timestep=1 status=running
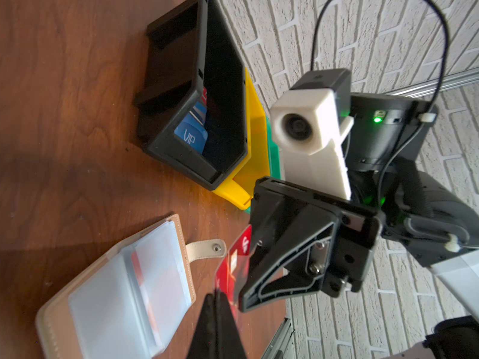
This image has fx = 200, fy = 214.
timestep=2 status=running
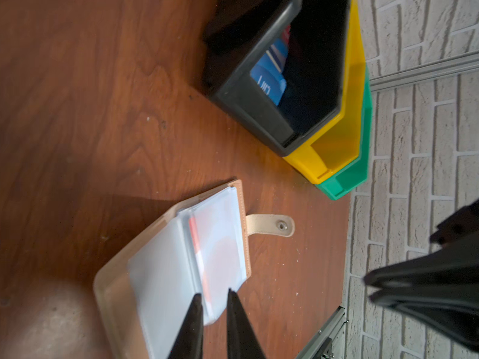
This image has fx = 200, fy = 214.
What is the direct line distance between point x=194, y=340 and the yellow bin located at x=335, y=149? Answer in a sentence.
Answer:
Point x=194, y=340 and the yellow bin located at x=335, y=149 sit about 12.1 inches from each other.
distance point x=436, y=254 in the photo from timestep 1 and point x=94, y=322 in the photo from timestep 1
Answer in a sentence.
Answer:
The 3D distance between point x=436, y=254 in the photo from timestep 1 and point x=94, y=322 in the photo from timestep 1 comes to 14.2 inches.
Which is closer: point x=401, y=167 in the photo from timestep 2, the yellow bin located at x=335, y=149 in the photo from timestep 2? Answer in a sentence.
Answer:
Measured from the camera, the closer of point x=401, y=167 in the photo from timestep 2 and the yellow bin located at x=335, y=149 in the photo from timestep 2 is the yellow bin located at x=335, y=149 in the photo from timestep 2.
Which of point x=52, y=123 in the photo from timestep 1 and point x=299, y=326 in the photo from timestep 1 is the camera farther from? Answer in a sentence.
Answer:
Comparing point x=299, y=326 in the photo from timestep 1 and point x=52, y=123 in the photo from timestep 1, the more distant object is point x=299, y=326 in the photo from timestep 1.
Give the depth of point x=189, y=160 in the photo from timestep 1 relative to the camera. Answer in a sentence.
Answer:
From where the picture was taken, point x=189, y=160 in the photo from timestep 1 is about 8.4 inches away.
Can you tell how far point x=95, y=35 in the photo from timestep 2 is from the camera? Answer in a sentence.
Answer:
Seen from the camera, point x=95, y=35 in the photo from timestep 2 lies at a depth of 4.1 inches.
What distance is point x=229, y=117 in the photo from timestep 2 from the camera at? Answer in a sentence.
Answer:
The camera is separated from point x=229, y=117 in the photo from timestep 2 by 7.8 inches.
